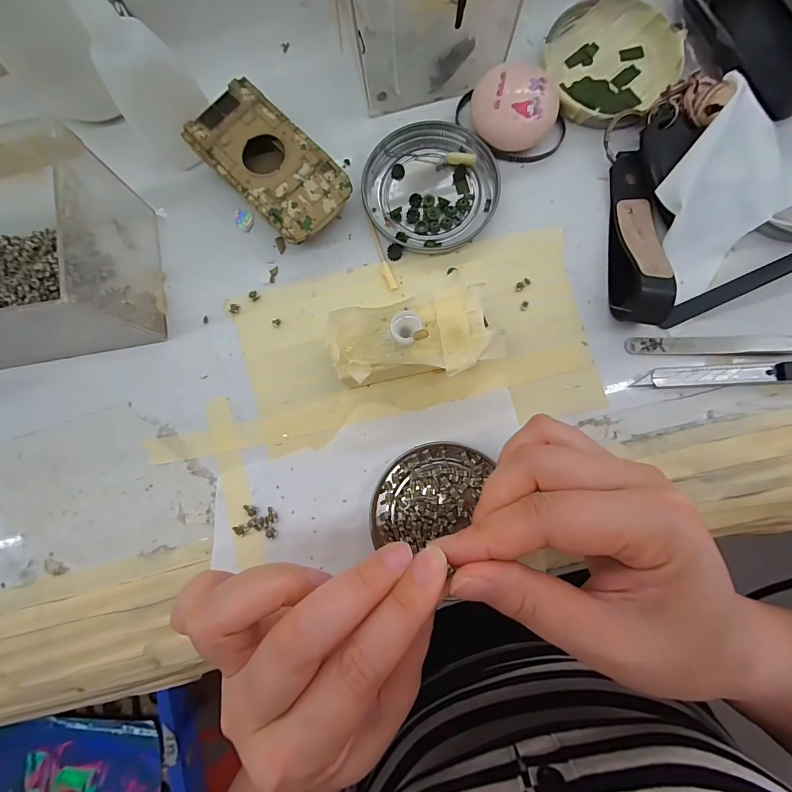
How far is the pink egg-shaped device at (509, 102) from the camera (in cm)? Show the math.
Edge pixels: (469, 107), (559, 107)
Physical span ≈ 5.2 cm
Apparent span = 559 - 469 = 90 px
Focal length ≈ 380 px
Depth = focal length × physical span / apparent span = 380 × 5.2 / 90 = 22.0 cm
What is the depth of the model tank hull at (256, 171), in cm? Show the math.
Edge pixels: (210, 104), (330, 222)
Physical span ≈ 10.0 cm
Apparent span = √((330 - 210)² + (222 - 104)²) = 168 px
Depth = focal length × physical span / apparent span = 380 × 10.0 / 168 = 22.6 cm
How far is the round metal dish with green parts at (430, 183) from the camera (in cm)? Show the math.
Edge pixels: (360, 189), (500, 189)
Physical span ≈ 8.4 cm
Apparent span = 500 - 360 = 140 px
Depth = focal length × physical span / apparent span = 380 × 8.4 / 140 = 22.8 cm
